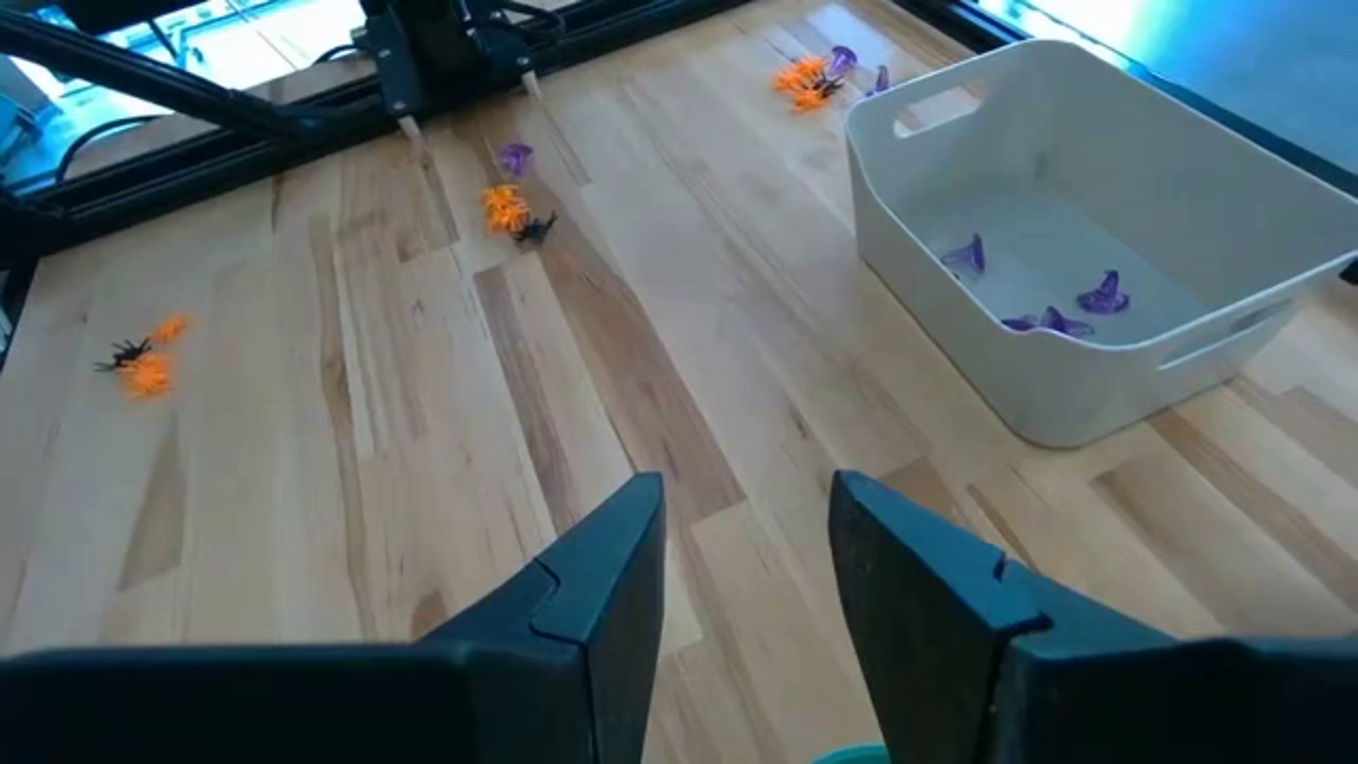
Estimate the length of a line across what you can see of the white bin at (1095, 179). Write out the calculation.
Actual span ≈ 20.3 cm
Edges: (957, 65), (1234, 372)
Apparent span = sqrt((1234 - 957)^2 + (372 - 65)^2) = 413 px
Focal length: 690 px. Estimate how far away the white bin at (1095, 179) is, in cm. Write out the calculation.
Distance = focal length * actual span / apparent span = 690 * 20.3 / 413 = 33.9 cm
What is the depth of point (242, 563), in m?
0.340
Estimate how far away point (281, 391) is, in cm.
40.9
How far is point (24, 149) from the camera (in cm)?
249.4
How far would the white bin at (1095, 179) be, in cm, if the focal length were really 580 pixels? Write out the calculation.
Distance = focal length * actual span / apparent span = 580 * 20.3 / 413 = 28.5 cm
